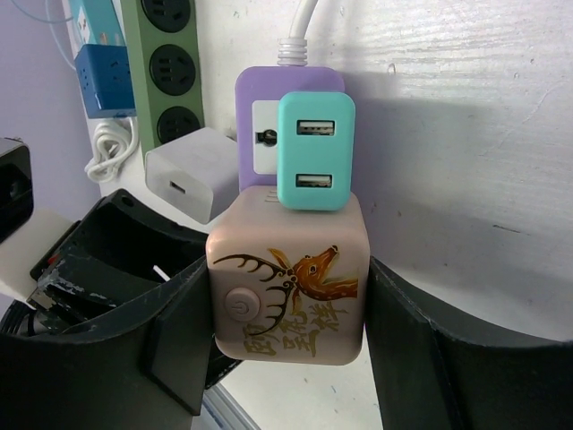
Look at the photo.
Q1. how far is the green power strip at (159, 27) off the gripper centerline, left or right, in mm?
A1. Best guess: 96 millimetres to the left.

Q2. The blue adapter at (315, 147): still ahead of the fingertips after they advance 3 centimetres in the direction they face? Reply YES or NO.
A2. NO

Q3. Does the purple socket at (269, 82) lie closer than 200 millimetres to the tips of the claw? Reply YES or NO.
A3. YES

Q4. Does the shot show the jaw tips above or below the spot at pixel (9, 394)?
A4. The jaw tips appear above the spot at pixel (9, 394) in the shot.

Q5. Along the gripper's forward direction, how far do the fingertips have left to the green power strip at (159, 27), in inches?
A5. I'd say 7.4 inches.

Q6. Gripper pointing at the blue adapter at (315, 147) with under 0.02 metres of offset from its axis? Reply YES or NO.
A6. NO

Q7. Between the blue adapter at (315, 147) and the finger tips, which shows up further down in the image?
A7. In the image, the finger tips appear further down.

